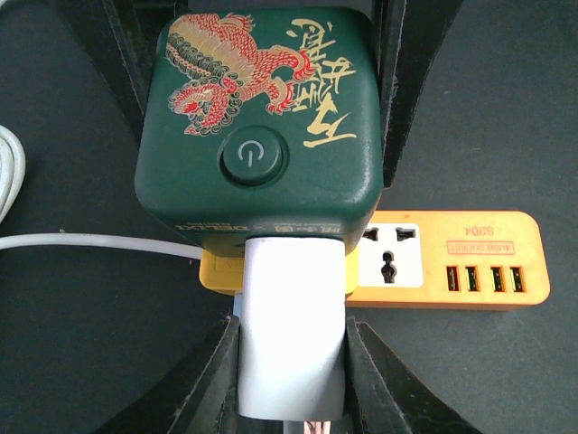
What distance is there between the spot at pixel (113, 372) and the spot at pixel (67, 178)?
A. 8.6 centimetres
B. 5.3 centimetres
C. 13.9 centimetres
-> C
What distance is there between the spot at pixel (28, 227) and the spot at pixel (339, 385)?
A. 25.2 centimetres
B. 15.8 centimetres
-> A
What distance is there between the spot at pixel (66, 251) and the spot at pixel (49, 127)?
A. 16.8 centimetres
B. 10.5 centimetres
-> B
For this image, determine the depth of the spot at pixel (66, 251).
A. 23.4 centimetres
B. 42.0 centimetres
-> A
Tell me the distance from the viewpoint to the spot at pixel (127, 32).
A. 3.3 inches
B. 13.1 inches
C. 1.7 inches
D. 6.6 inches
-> A
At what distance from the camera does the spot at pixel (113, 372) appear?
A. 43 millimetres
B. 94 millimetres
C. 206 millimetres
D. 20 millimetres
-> C
